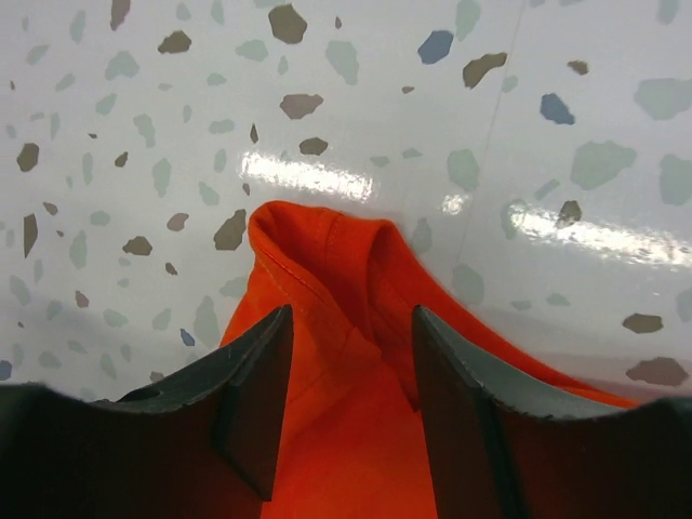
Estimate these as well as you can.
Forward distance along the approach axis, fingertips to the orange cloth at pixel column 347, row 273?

Approx. 3 centimetres.

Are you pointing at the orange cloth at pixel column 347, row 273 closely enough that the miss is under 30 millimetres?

Yes

